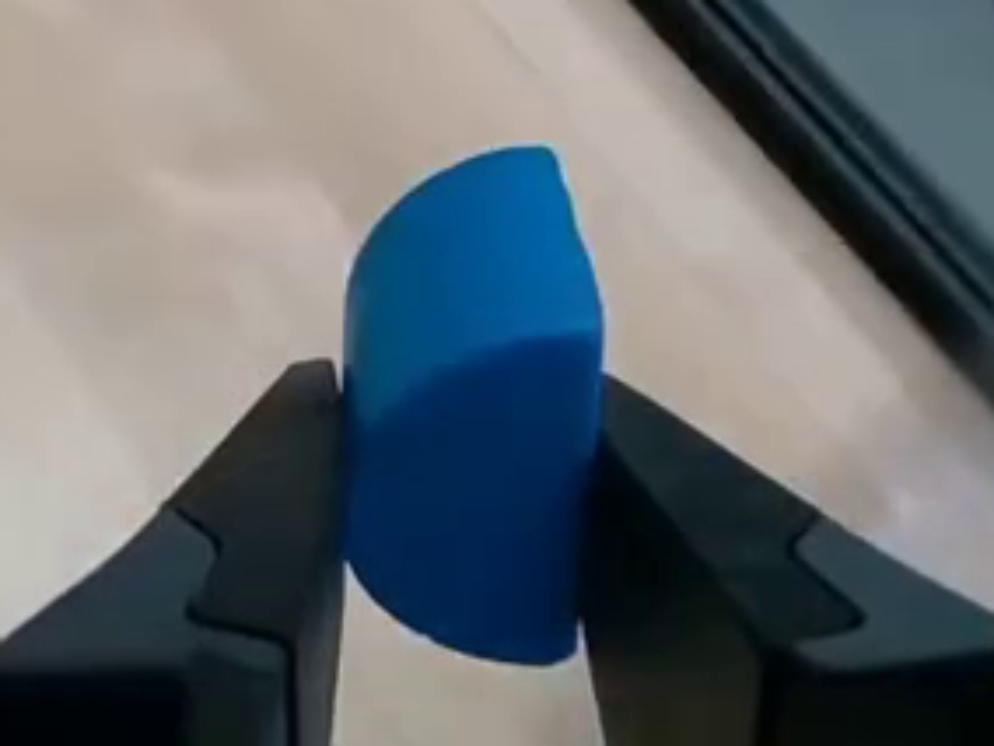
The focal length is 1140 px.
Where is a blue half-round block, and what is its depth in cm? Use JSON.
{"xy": [470, 309], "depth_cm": 9.1}
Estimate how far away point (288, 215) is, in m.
0.343
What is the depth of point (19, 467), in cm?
28.4
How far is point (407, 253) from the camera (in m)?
0.103
